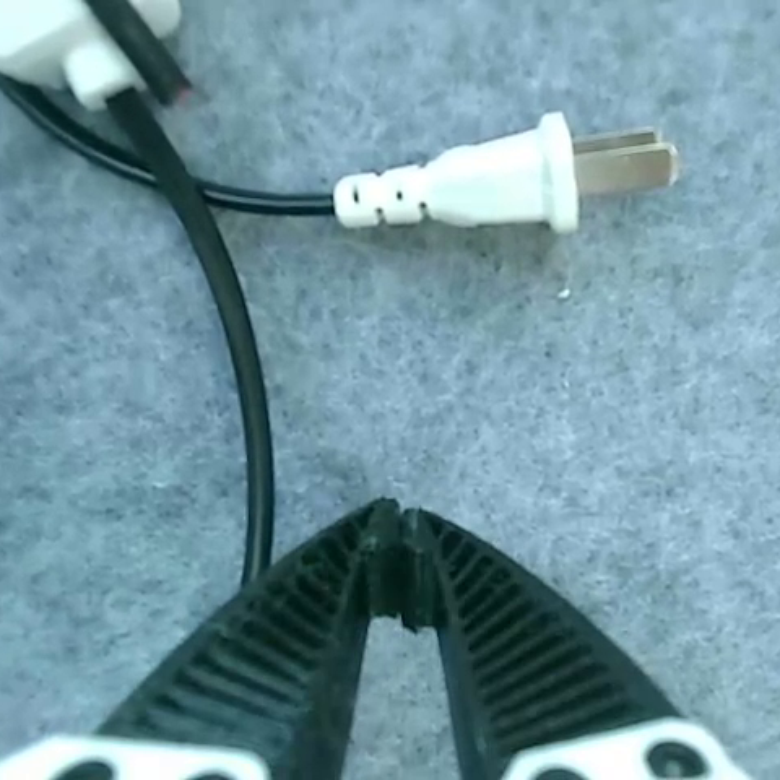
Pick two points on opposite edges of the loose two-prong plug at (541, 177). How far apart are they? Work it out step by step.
Physical size ≈ 4.7 cm
Opposite edges: (389, 225), (662, 140)
Apparent size = √((662 − 389)² + (225 − 140)²) = 286 px
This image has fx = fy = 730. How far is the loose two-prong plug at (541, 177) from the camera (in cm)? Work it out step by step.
Depth = focal length × physical size ÷ apparent size = 730 × 4.7 ÷ 286 = 12.0 cm
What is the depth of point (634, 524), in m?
0.144
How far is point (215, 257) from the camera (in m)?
0.127
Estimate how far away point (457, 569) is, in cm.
10.8
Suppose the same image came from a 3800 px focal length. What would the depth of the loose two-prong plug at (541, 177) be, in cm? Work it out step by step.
Depth = focal length × physical size ÷ apparent size = 3800 × 4.7 ÷ 286 = 62.4 cm
